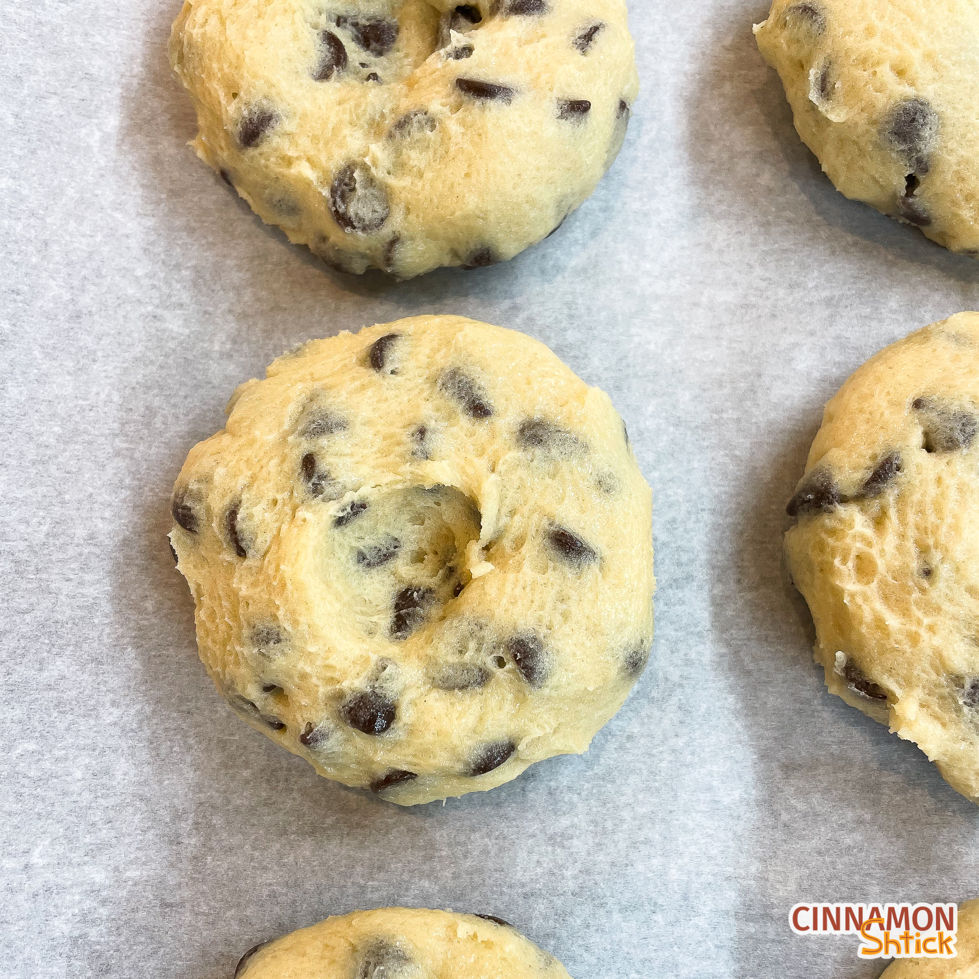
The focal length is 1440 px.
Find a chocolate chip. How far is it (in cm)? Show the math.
Position in the image: (912, 130)
Edge pixels: (910, 99), (915, 170)
Apparent size = √((915 - 910)² + (170 - 99)²) = 71 px
Physical size ≈ 1.3 cm
Depth = focal length · physical size / apparent size = 1440 · 1.3 / 71 = 26.4 cm
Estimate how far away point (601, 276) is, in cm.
28.7
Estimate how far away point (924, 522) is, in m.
0.247
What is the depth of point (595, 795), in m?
0.267
